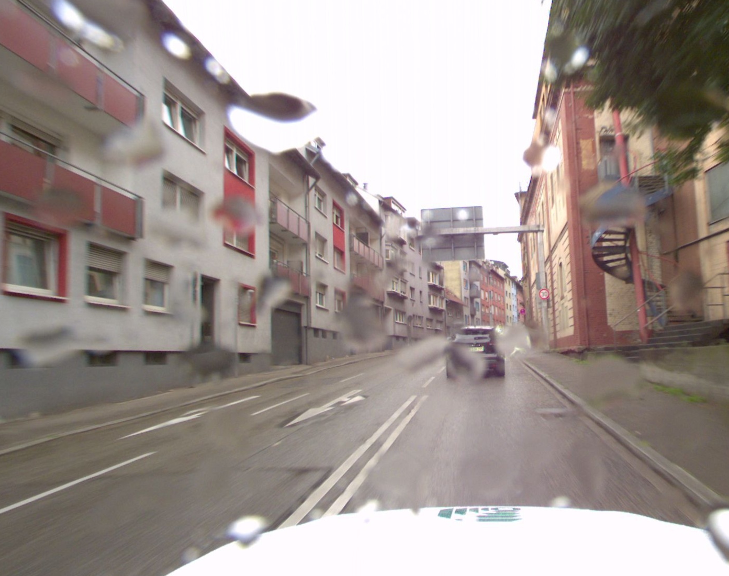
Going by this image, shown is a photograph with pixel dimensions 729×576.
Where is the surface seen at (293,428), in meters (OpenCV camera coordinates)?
(-1.04, 2.23, 8.42)

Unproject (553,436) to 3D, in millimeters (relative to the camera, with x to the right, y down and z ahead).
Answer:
(2667, 2065, 6664)

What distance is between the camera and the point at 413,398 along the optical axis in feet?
37.3

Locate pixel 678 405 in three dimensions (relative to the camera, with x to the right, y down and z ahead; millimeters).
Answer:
(5296, 1949, 7593)

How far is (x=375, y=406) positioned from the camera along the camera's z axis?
415 inches

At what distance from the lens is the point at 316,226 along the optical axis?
29712 millimetres

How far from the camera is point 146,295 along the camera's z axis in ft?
51.2

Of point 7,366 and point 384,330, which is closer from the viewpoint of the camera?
point 7,366

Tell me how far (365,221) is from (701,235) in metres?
27.5

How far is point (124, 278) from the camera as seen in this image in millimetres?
14711

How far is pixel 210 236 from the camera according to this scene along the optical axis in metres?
18.7

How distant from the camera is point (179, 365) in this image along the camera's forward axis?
1665cm

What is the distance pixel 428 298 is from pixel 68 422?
4959 centimetres

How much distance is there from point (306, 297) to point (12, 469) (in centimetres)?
1941

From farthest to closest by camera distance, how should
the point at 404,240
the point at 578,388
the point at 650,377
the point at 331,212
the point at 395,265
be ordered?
the point at 404,240, the point at 395,265, the point at 331,212, the point at 578,388, the point at 650,377

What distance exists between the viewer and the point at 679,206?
54.0 ft

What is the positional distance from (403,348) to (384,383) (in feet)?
112

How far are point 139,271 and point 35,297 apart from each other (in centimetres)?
327

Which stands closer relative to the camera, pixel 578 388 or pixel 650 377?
pixel 650 377

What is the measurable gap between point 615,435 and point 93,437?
8650mm

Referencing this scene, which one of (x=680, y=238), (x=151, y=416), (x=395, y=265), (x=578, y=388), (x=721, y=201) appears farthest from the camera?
(x=395, y=265)

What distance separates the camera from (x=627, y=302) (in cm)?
1789

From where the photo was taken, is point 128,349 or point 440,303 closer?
point 128,349
